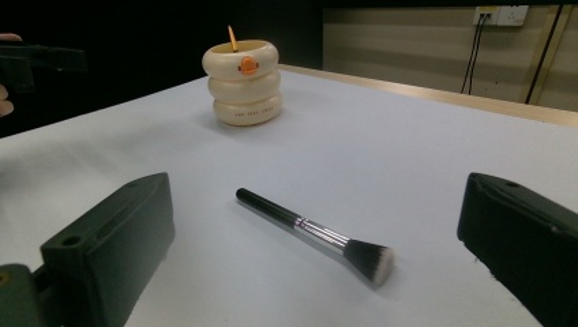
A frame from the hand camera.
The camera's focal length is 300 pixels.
required jaw opening for the cream ribbed cup: 9.5 centimetres
nearer the camera, the black makeup brush at column 370, row 256 or the cream ribbed cup: the black makeup brush
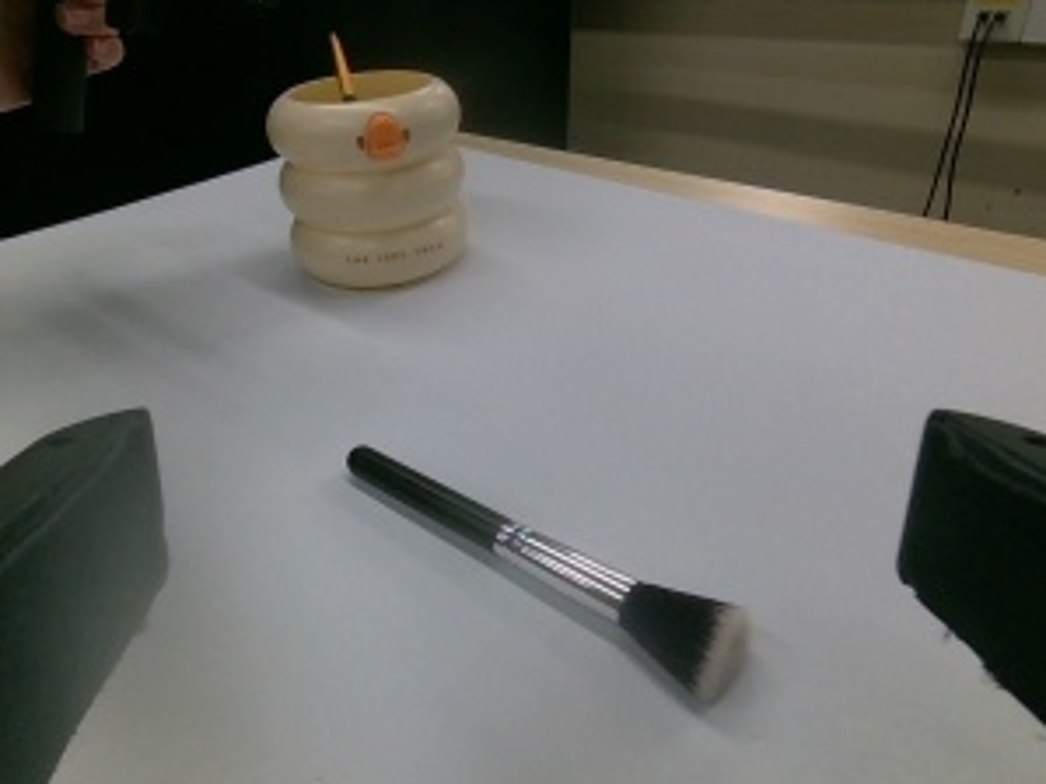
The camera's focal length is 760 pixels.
nearer the camera, the brush at column 690, row 628 or the handle at column 463, row 516: the brush
